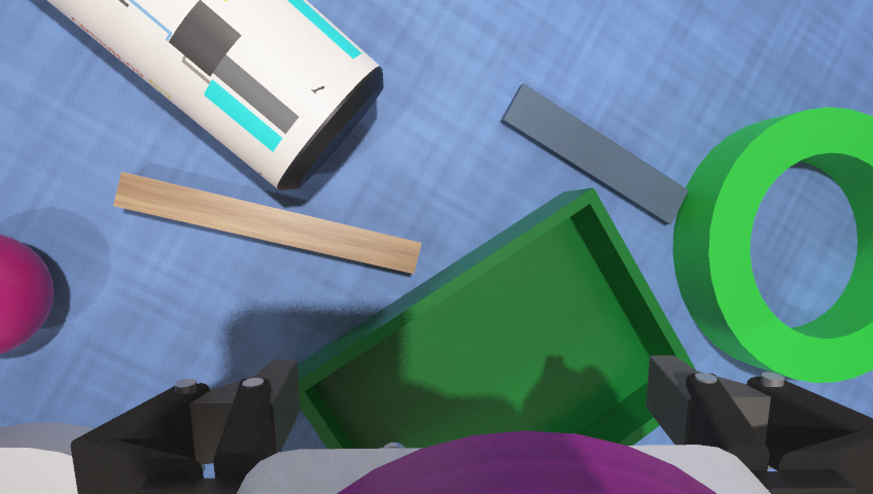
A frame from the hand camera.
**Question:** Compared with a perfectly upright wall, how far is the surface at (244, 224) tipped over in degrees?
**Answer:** approximately 90°

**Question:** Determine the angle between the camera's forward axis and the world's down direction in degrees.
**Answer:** approximately 11°

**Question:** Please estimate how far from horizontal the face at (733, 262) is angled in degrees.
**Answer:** approximately 0°

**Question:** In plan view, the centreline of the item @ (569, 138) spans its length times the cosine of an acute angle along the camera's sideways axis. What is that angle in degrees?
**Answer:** approximately 29°

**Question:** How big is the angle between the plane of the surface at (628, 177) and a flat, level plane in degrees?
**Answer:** approximately 0°

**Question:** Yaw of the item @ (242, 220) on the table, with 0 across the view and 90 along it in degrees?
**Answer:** approximately 13°

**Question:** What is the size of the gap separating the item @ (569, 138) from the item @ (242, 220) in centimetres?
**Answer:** approximately 5.9 cm

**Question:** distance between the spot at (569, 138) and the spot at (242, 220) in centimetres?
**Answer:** approximately 13.0 cm

